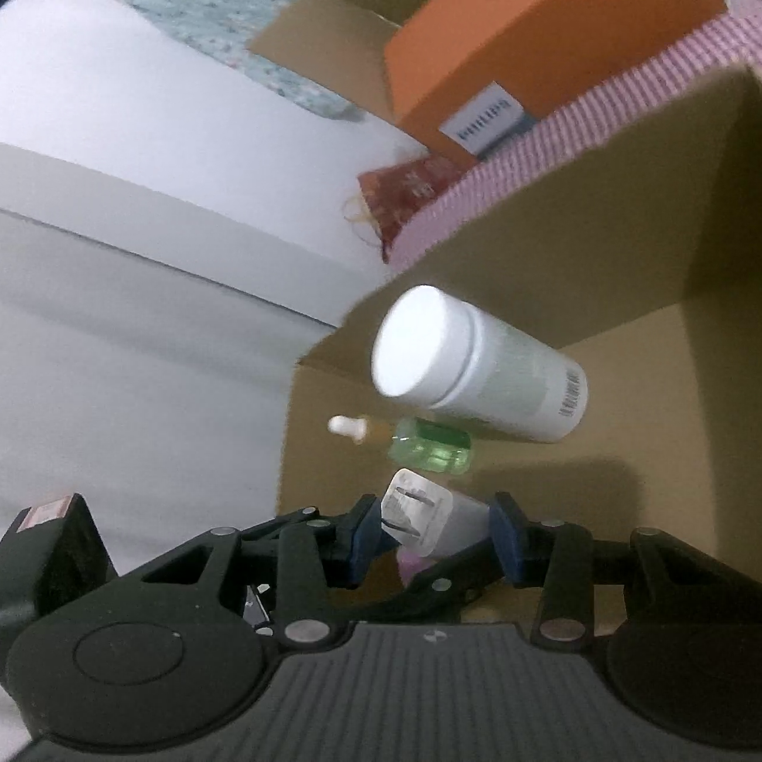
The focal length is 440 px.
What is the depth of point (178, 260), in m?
0.923
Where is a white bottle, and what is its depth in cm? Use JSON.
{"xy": [444, 356], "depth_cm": 16.3}
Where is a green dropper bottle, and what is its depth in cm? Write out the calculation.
Location: (417, 443)
Opposite edges: (395, 461), (405, 417)
Size in the image = sqrt((405 - 395)**2 + (461 - 417)**2) = 45 px
Actual size ~ 2.7 cm
Depth = focal length * actual size / size in the image = 440 * 2.7 / 45 = 26.4 cm
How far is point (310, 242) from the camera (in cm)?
92.5
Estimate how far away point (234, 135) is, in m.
0.847
